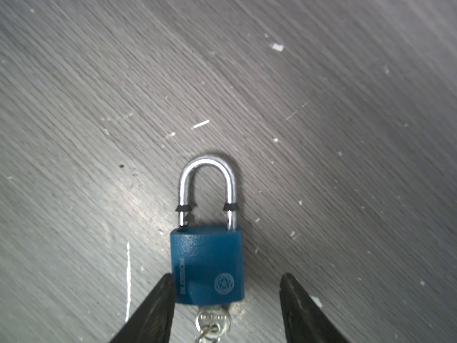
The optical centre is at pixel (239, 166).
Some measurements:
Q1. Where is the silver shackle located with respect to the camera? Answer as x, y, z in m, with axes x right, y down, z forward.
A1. -0.013, -0.006, 0.104

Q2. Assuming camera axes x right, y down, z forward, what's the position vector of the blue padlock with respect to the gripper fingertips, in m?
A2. -0.010, -0.016, 0.001

